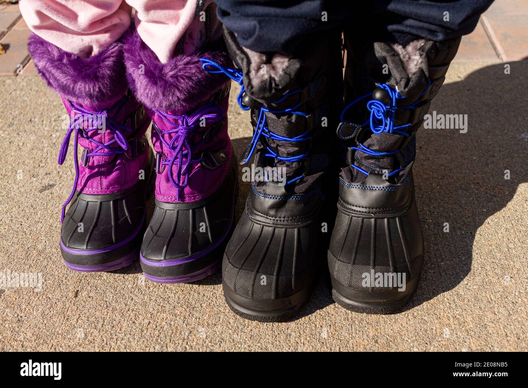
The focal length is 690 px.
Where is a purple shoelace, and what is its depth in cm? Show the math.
Location: (93, 126)
Edges: (61, 221), (120, 101)
Apparent size = sqrt((120 - 61)^2 + (221 - 101)^2) = 134 px
Physical size: about 15.7 cm
Depth = focal length * physical size / apparent size = 690 * 15.7 / 134 = 80.8 cm
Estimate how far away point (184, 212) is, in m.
0.804
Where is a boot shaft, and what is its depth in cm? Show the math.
Location: (289, 113)
Edges: (288, 197), (300, 48)
Apparent size = sqrt((300 - 288)^2 + (197 - 48)^2) = 149 px
Physical size: about 15.6 cm
Depth = focal length * physical size / apparent size = 690 * 15.6 / 149 = 72.2 cm
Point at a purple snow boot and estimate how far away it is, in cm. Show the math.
Location: (185, 162)
Edges: (179, 54), (193, 280)
Apparent size = sqrt((193 - 179)^2 + (280 - 54)^2) = 226 px
Physical size: about 26.0 cm
Depth = focal length * physical size / apparent size = 690 * 26.0 / 226 = 79.4 cm
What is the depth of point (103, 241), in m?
0.803
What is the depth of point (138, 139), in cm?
85.3
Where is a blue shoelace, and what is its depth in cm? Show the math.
Location: (262, 117)
Edges: (205, 58), (304, 176)
Apparent size = sqrt((304 - 205)^2 + (176 - 58)^2) = 154 px
Physical size: about 16.5 cm
Depth = focal length * physical size / apparent size = 690 * 16.5 / 154 = 73.9 cm
